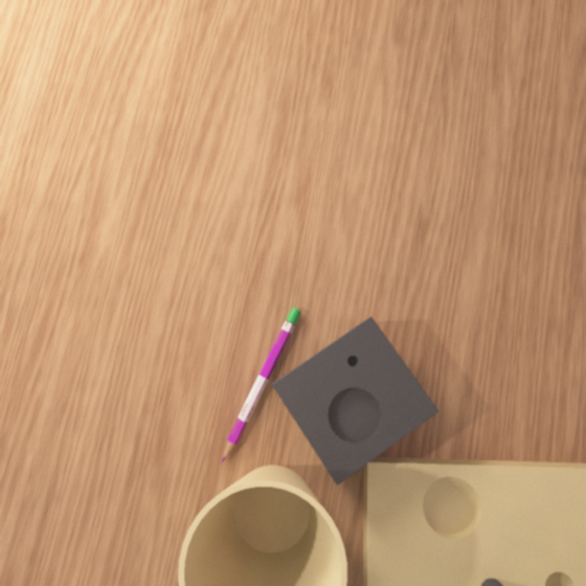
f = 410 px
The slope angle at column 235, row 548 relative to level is 81°.
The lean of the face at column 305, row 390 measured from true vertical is 90°.
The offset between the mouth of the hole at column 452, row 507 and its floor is 0.8 cm.
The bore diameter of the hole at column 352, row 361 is 0.8 cm.
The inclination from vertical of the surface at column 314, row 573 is 9°.
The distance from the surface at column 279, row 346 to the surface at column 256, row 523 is 12.9 cm.
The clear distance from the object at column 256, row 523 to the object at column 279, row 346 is 1.9 cm.
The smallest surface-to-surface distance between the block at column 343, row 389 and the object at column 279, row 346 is 0.5 cm.
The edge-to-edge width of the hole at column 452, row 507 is 4.1 cm.
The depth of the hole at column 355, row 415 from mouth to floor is 0.6 cm.
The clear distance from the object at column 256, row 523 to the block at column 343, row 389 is 1.5 cm.
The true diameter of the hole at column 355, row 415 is 3.7 cm.
